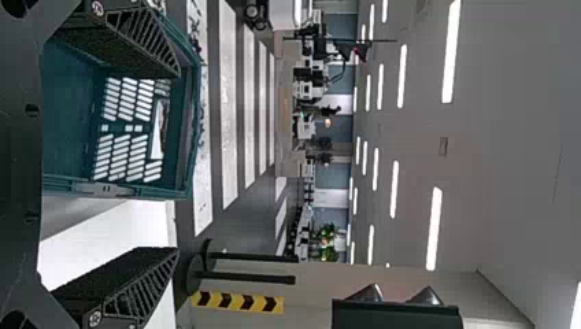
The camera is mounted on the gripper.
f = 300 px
- Which of the point at (x=430, y=89) and the point at (x=492, y=80) is the camera farther from?
- the point at (x=430, y=89)
- Tell me the distance between the camera and the point at (x=80, y=235). Round it. Don't use digits.
- forty-two centimetres
- From where the camera is, is the point at (x=399, y=98) the more distant one compared to the point at (x=422, y=285)?
- yep
- How far into the scene is the point at (x=354, y=202), counting from the camera? Round it. Don't use digits.
- one thousand two hundred fifty-three centimetres
- what's the real distance the point at (x=492, y=80) to the point at (x=422, y=285)
Round it. Don't use digits.
- two hundred nine centimetres
- What distance separates the point at (x=208, y=71) from the camera? Round it. Don't use digits.
- two hundred seventy-seven centimetres
